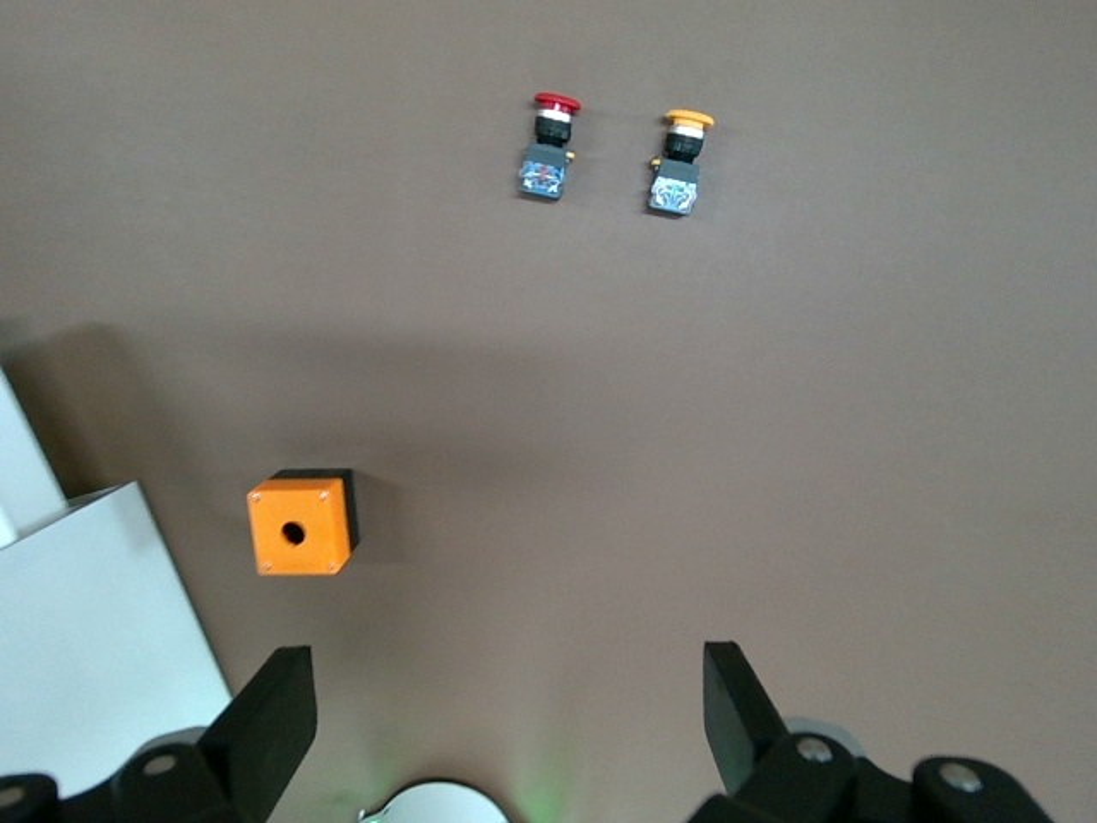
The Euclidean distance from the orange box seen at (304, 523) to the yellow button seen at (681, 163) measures 43 centimeters.
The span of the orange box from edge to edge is 8 centimeters.
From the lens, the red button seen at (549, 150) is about 53 centimeters away.
